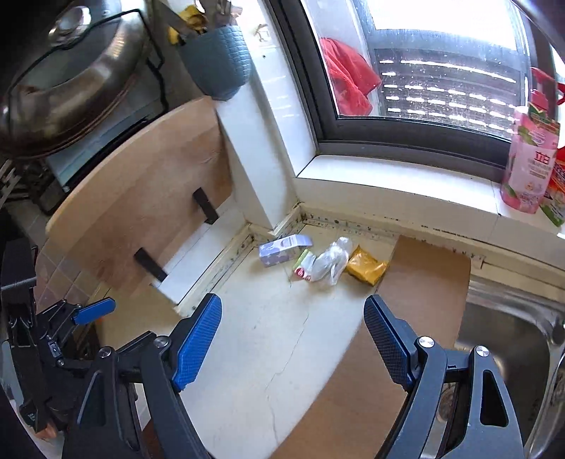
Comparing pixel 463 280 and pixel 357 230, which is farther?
pixel 357 230

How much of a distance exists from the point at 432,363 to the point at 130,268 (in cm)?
38.6

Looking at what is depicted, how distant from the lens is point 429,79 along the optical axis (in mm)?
300

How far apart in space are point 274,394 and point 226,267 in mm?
319

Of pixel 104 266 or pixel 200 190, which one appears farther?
pixel 200 190

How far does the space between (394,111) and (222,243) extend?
0.525 m

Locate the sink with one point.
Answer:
(512, 338)

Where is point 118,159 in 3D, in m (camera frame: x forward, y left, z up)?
(0.196, 0.216, 0.104)

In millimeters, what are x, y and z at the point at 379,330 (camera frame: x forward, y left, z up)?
(99, -45, -46)

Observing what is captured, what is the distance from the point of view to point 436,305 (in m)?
0.315

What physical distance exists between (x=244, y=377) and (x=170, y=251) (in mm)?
275

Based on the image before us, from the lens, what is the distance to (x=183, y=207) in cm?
34.8

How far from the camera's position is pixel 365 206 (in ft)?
1.451

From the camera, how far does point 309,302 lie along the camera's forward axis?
1.351 feet

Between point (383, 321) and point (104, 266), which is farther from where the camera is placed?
point (104, 266)

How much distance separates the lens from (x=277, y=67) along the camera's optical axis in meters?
0.350

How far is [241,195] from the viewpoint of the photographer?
0.472 m

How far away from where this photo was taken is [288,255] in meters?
0.488
